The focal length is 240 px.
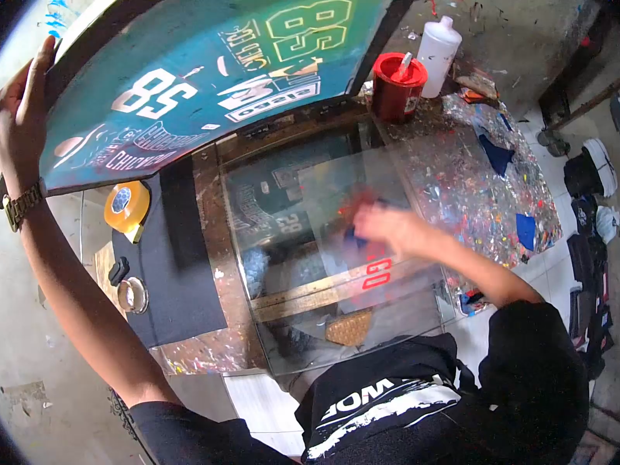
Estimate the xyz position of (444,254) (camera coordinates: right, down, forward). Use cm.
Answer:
(23.5, 3.8, 37.0)

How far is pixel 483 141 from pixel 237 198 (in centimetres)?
71.6

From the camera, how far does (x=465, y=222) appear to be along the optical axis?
43.0 centimetres

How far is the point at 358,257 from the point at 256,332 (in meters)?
0.262

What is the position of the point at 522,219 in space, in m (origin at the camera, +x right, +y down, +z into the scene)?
(0.505, -0.034, 0.400)

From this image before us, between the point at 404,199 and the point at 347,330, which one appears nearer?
the point at 404,199

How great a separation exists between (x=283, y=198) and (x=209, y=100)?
1.556ft

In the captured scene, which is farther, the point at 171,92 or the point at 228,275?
the point at 228,275

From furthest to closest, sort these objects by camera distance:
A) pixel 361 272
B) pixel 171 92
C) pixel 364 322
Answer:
1. pixel 364 322
2. pixel 361 272
3. pixel 171 92

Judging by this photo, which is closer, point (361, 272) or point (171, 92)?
point (171, 92)

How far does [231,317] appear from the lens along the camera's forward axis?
47.4cm

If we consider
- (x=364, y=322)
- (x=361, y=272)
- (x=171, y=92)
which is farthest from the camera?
(x=364, y=322)

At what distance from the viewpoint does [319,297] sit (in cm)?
46.0

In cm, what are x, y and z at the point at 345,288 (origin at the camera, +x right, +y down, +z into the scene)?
(6.8, 10.8, 45.5)

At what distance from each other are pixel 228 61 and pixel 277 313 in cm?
44.6

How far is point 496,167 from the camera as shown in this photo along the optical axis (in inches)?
17.18

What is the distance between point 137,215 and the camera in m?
0.518

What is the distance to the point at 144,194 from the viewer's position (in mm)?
535

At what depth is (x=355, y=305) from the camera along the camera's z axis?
17.10 inches

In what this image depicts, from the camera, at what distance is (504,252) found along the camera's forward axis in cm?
40.0

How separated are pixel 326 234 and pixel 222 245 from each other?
23.1 centimetres

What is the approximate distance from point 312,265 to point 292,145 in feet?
1.069

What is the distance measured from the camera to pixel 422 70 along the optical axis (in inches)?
14.34
